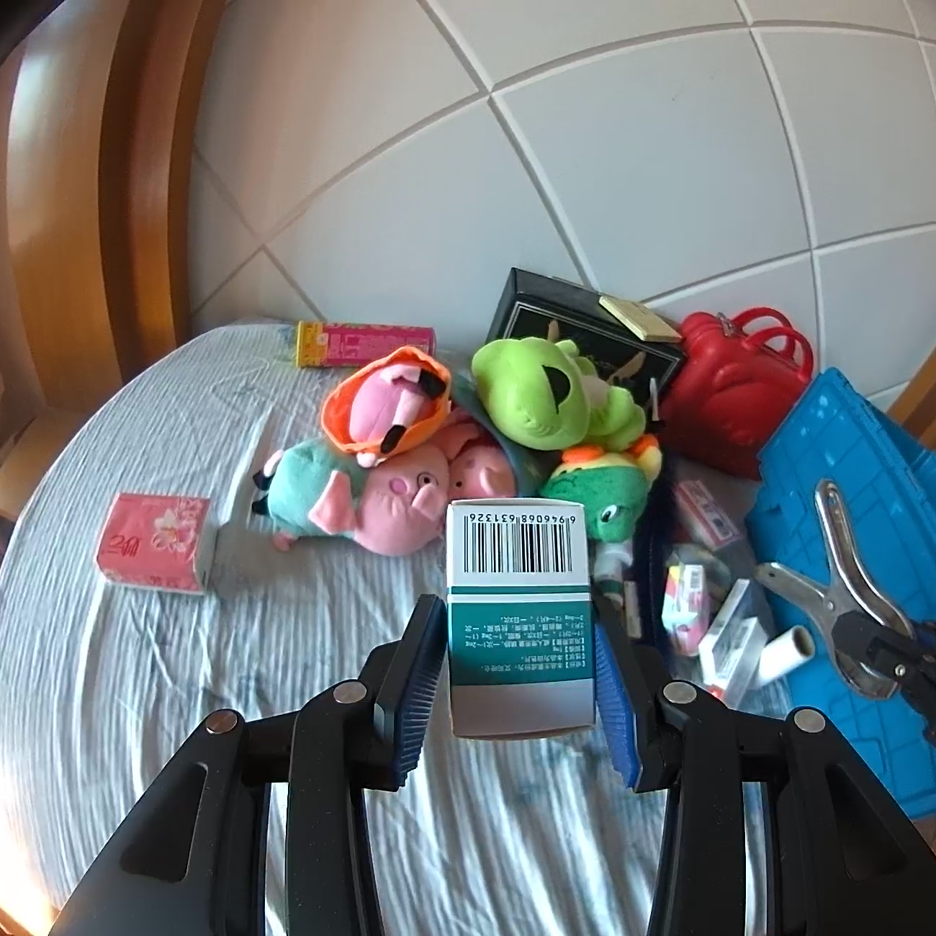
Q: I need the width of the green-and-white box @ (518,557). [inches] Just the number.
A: 1.4
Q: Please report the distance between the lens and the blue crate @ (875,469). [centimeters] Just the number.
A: 39.8
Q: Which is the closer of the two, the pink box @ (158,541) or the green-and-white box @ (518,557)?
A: green-and-white box
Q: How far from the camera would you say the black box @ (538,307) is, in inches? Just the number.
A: 22.4
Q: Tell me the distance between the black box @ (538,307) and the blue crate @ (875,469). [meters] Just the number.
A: 0.483
